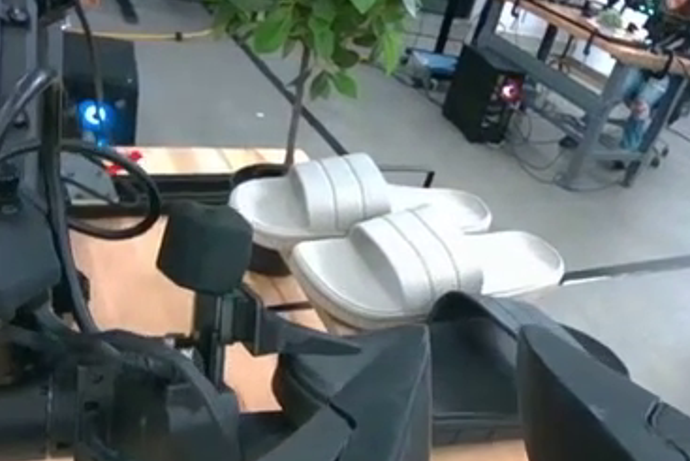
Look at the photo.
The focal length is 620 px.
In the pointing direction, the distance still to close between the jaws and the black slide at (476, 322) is 29.8 cm.
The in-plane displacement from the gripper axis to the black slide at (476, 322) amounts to 2.2 cm right and 15.2 cm down.
